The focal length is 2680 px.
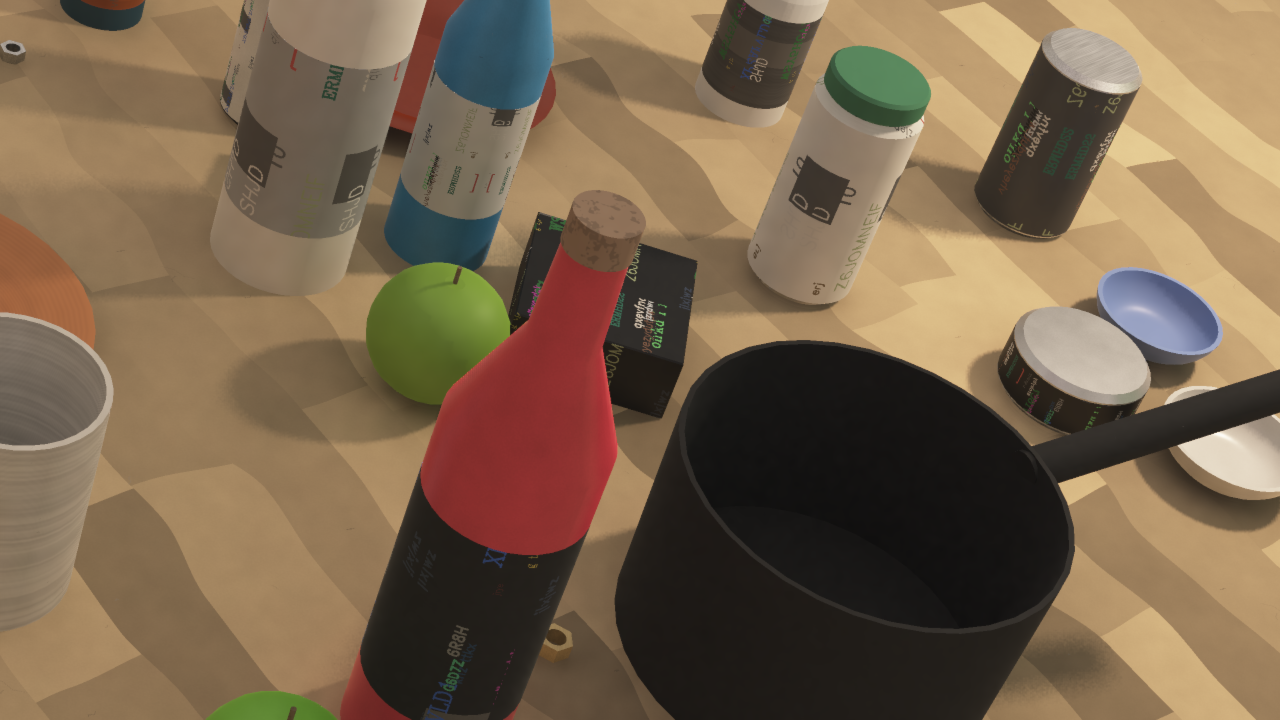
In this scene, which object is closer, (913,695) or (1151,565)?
(913,695)

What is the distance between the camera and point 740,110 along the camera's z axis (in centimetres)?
169.1

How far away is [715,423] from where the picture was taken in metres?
1.346

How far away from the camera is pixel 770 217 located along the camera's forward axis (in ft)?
5.089

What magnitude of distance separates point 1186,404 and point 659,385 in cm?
27.6

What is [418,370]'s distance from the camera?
1.360 meters

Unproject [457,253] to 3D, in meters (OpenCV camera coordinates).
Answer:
(-0.101, -0.059, 1.481)

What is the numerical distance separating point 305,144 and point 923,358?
0.403 m

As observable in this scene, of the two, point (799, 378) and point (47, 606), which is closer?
point (47, 606)

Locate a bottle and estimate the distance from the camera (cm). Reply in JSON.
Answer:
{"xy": [503, 497], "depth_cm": 109.0}

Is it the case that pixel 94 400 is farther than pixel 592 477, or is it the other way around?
pixel 94 400

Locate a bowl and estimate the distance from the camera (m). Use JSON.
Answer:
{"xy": [1159, 315], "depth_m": 1.665}

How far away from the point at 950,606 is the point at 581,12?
1.766ft

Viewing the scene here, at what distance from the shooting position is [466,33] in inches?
55.29

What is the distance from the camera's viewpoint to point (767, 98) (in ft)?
5.536

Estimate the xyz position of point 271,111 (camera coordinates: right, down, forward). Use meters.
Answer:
(-0.188, -0.127, 1.369)

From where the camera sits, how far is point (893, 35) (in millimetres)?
1845

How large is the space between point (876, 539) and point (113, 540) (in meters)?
0.403

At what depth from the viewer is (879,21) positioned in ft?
6.082
